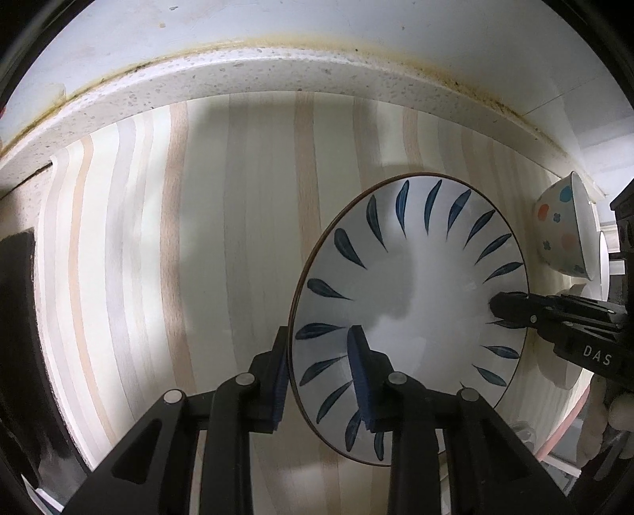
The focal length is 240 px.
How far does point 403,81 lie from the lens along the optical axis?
12.2 cm

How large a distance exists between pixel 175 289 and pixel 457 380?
0.605 ft

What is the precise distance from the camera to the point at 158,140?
109 mm

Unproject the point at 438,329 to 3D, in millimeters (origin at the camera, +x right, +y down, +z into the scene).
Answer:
(79, 38, 141)

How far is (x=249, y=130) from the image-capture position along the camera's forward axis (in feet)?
0.394

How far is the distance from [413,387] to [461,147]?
0.590 feet

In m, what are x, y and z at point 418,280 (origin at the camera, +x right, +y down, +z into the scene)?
(0.060, 0.006, 0.136)

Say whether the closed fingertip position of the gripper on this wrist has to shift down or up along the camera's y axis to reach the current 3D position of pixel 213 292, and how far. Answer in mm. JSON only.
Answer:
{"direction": "up", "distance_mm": 24}

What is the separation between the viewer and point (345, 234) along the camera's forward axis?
11.3cm

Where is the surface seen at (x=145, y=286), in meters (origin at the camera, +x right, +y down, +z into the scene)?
(-0.093, 0.009, 0.108)

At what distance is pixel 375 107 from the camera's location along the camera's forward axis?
0.443 feet

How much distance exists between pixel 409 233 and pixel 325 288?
58 mm

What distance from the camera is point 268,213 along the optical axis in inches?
4.79

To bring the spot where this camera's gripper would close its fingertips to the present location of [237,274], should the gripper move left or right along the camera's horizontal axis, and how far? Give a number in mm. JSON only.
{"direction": "left", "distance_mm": 40}

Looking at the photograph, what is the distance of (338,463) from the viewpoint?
0.411 ft

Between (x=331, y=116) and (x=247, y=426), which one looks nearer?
(x=247, y=426)

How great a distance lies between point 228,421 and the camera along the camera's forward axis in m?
0.056

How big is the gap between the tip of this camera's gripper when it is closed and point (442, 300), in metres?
0.083

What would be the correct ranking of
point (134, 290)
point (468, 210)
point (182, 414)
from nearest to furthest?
1. point (182, 414)
2. point (134, 290)
3. point (468, 210)

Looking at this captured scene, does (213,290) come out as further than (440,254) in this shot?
No

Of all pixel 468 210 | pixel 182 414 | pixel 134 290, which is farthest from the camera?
pixel 468 210

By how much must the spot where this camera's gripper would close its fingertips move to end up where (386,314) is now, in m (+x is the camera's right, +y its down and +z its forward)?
(0.040, -0.010, 0.002)

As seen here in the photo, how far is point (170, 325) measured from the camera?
110 millimetres

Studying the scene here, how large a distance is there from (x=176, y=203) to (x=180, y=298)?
0.169ft

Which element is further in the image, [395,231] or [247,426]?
[395,231]

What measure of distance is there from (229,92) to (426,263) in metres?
0.165

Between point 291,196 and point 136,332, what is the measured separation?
0.116 metres
